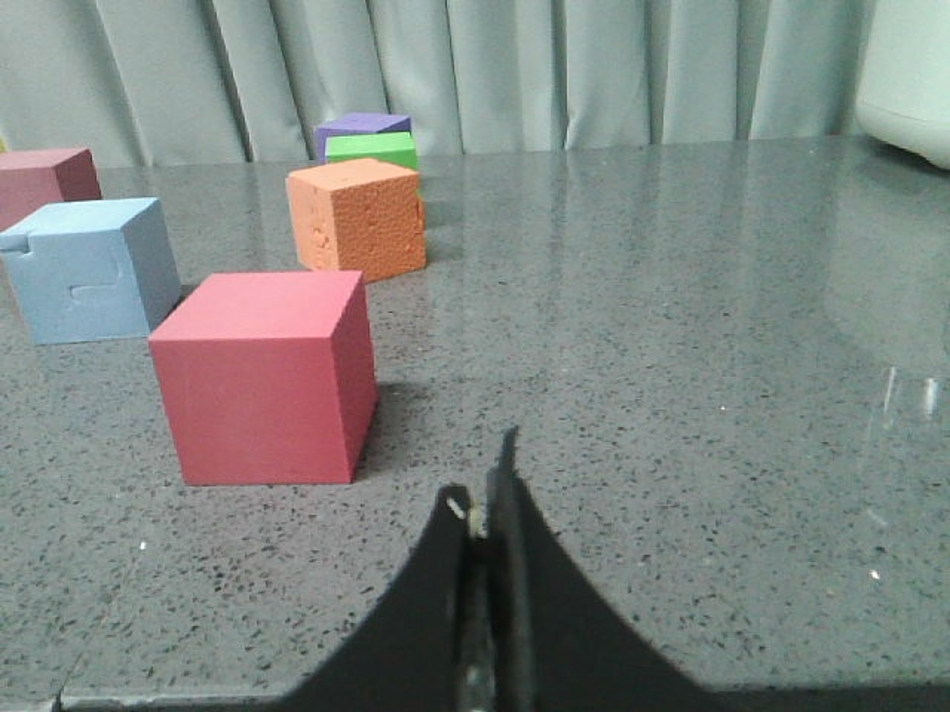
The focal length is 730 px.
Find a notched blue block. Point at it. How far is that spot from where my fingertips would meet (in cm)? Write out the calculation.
Where the fingertips would meet: pixel (488, 539), depth ≈ 11.7 cm
Notched blue block: pixel (89, 269), depth ≈ 37.2 cm
Forward = object depth - fingertip depth = 37.2 - 11.7 = 25.5 cm
Right of the fingertips ≈ -19.5 cm
Down from the fingertips ≈ -6.7 cm
Straight-line distance = √(forward² + right² + down²) = √(25.5² + (-19.5)² + (-6.7)²) = 32.8 cm
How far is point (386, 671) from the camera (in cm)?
6.8
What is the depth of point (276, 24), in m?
0.715
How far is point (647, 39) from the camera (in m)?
0.715
